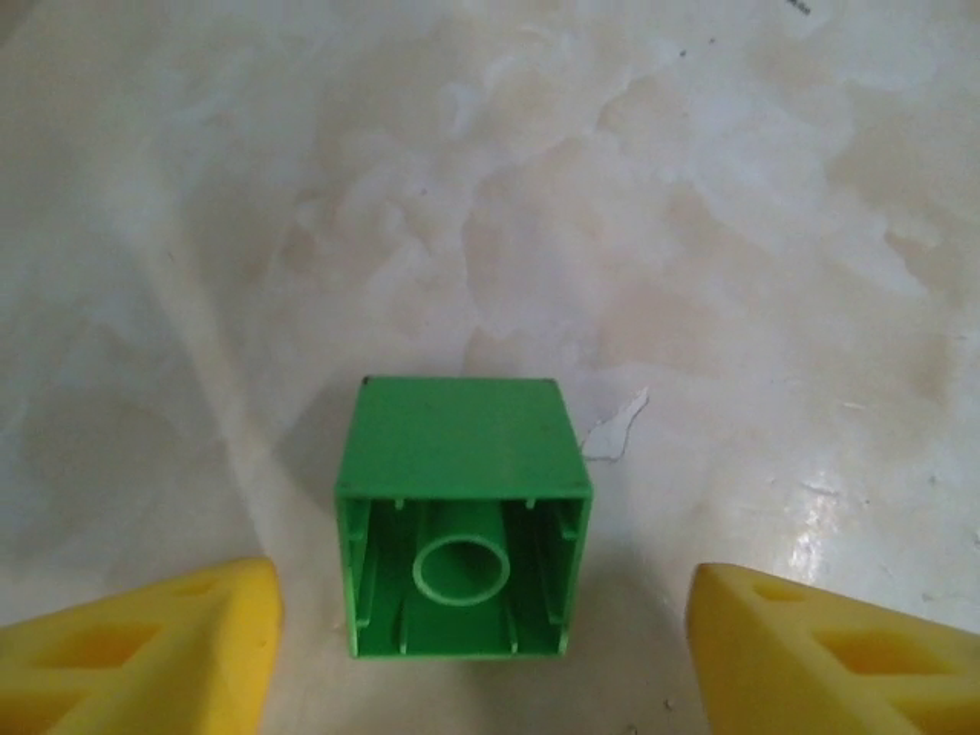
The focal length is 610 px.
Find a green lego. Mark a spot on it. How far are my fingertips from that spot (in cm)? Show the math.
Where the fingertips would meet: pixel (485, 592), depth ≈ 9.4 cm
Green lego: pixel (460, 513), depth ≈ 8.0 cm
Forward = object depth - fingertip depth = 8.0 - 9.4 = -1.4 cm
Right of the fingertips ≈ -0.3 cm
Down from the fingertips ≈ -1.6 cm
Straight-line distance = √(forward² + right² + down²) = √((-1.4)² + (-0.3)² + (-1.6)²) = 2.1 cm
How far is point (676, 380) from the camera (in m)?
0.11
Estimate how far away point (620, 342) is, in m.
0.11
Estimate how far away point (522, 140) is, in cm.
12.4
